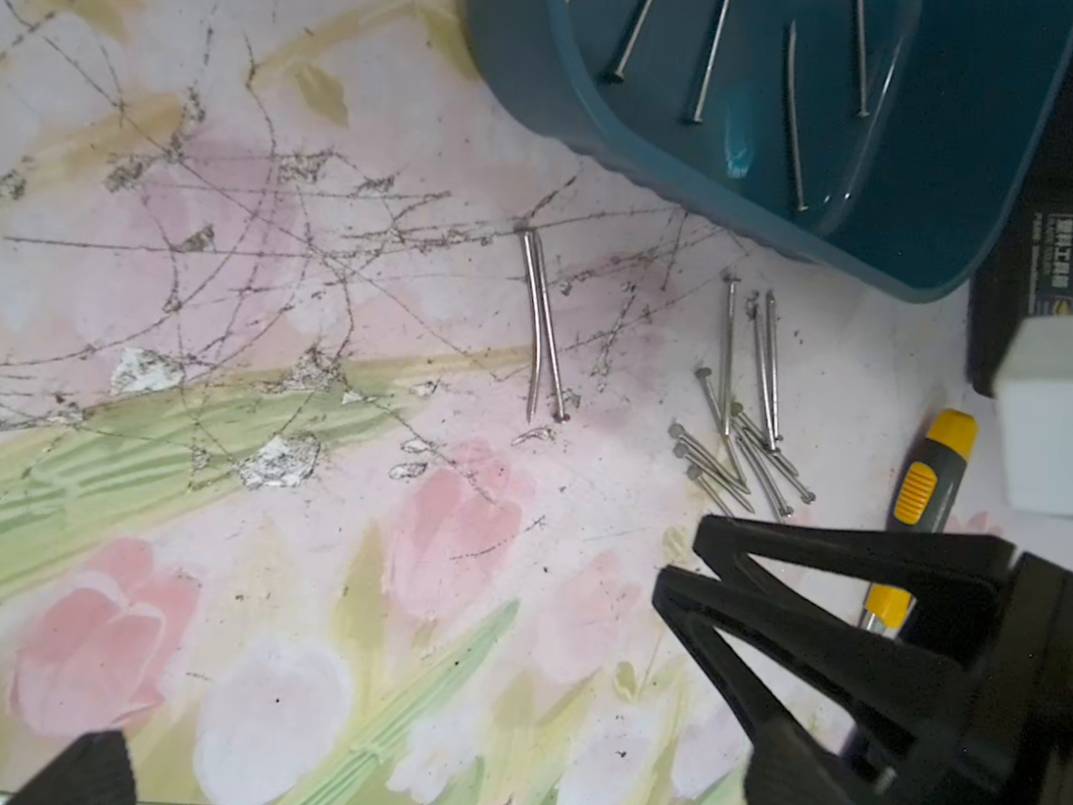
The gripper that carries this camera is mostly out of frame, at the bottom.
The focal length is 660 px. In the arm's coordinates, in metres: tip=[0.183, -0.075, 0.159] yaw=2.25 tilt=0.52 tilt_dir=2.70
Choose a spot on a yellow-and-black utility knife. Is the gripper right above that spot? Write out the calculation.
Yellow-and-black utility knife: pixel (930, 483)
Spot straight below the gripper: (239, 453)
Gap right in the picture: about 0.393 m
Gap up in the picture: about -0.074 m
Picture right, in the arm's axes = (cos(yaw), sin(yaw)) = (cos(2.25), sin(2.25)) = (-0.628, 0.778)
Picture up, in the arm's axes = (-sin(yaw), cos(yaw)) = (-0.778, -0.628)
Move = gap right * picture right + gap up * picture up = 0.393 * (-0.628, 0.778) + (-0.074) * (-0.778, -0.628) = (-0.189, 0.352) m
New position = tip + move = (0.183, -0.075) + (-0.189, 0.352) = (-0.006, 0.277) m
Length of the move = sqrt((-0.189)^2 + 0.352^2) = 0.400 m
Lined up (within 0.02 m)? 0.400 >= 0.02, so no
